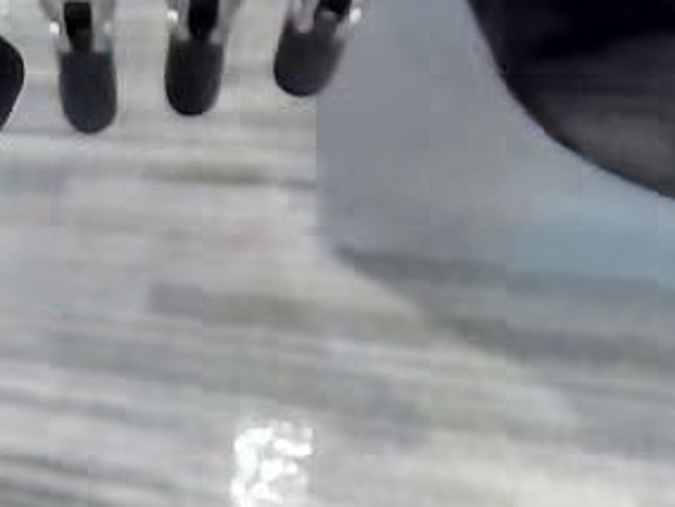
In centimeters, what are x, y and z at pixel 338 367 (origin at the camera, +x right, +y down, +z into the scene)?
(-0.1, 9.1, 59.5)

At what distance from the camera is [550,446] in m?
0.58

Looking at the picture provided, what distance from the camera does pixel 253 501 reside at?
1.880 feet

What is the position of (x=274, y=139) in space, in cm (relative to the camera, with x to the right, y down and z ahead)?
(-5.7, -10.4, 65.1)

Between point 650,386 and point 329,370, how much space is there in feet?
0.76

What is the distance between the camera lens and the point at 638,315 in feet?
1.98

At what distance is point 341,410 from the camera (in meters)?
0.59

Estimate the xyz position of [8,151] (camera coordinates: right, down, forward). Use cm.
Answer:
(-32.0, -10.0, 65.3)

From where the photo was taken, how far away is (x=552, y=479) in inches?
22.68

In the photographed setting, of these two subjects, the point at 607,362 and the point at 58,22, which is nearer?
the point at 58,22

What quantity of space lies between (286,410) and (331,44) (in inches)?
18.47

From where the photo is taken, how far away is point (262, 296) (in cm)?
61.2

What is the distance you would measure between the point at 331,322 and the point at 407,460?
11.8cm

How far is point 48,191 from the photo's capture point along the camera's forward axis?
64.6 cm

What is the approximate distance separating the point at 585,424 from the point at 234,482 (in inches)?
10.45

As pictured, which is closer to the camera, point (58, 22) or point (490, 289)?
point (58, 22)

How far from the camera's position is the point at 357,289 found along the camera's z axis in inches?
23.90

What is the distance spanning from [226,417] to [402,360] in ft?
0.49

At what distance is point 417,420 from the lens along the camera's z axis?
58.5 centimetres

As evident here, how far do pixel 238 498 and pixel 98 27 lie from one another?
50.5 cm
